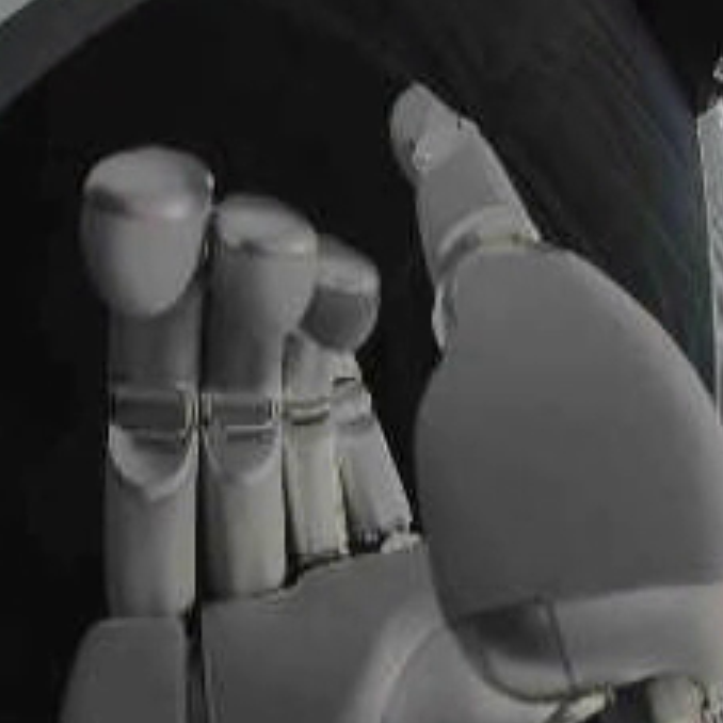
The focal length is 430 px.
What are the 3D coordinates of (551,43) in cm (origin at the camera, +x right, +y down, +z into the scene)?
(65.0, -88.6, 123.2)

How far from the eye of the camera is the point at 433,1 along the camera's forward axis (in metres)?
0.926

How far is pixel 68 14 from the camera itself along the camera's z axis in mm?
167

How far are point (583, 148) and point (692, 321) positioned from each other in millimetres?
746

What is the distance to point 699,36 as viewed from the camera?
2.006 metres

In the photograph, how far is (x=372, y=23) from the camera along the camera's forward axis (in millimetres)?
801

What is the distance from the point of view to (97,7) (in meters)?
0.182

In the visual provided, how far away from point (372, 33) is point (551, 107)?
2.093ft

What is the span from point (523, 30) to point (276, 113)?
0.965 meters

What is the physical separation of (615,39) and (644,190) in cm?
83.9

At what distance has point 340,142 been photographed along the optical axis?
702 millimetres

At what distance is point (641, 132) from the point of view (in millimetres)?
1505

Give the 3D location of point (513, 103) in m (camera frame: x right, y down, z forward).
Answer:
(0.396, -0.544, 1.006)

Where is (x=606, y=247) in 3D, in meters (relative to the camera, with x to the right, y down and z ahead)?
(0.698, -0.252, 1.085)

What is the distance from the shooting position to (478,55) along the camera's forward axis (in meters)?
0.968

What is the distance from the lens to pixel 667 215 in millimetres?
1431
